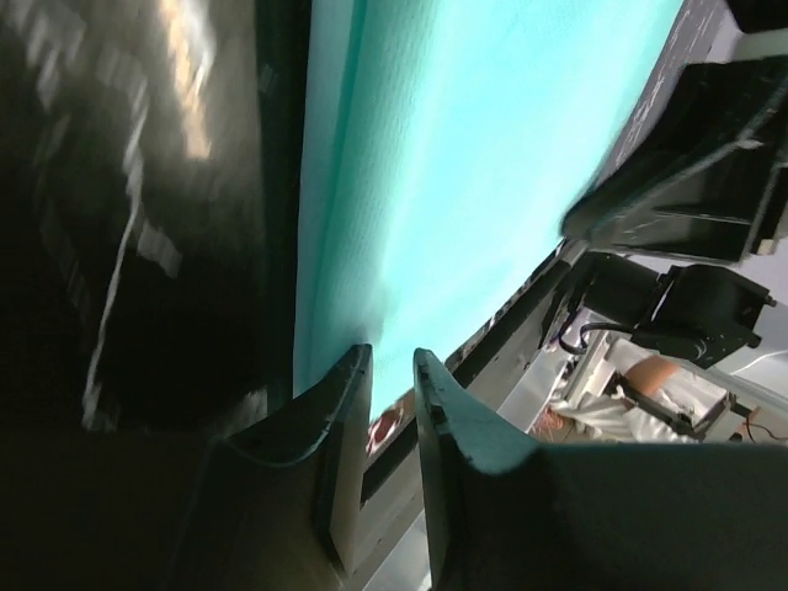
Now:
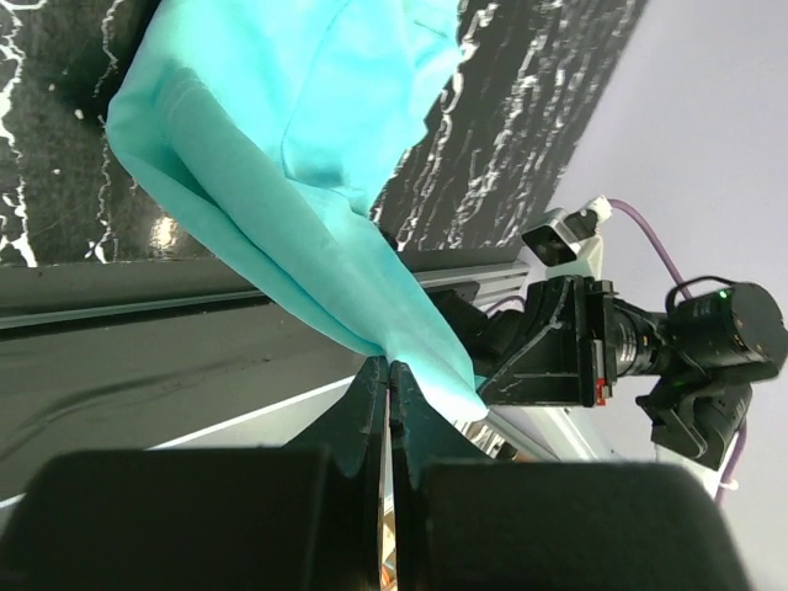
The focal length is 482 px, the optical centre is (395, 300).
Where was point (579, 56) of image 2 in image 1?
out of view
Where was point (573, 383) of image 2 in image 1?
moved
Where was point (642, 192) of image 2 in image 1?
out of view
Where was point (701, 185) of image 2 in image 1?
out of view
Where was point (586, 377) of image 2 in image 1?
moved
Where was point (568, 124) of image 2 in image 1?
out of view
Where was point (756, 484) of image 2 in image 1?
out of view
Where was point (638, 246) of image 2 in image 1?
out of view
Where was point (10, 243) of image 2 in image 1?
out of view
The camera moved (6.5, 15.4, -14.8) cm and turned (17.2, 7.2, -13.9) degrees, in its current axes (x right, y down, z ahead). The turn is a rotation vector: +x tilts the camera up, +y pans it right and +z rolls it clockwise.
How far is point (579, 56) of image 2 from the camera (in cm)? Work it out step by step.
Match in image 1: out of view, so can't triangulate
Estimated depth ≈ 59.7 cm
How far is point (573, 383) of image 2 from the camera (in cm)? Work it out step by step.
Match in image 1: it moved, so can't triangulate
Estimated depth ≈ 36.2 cm
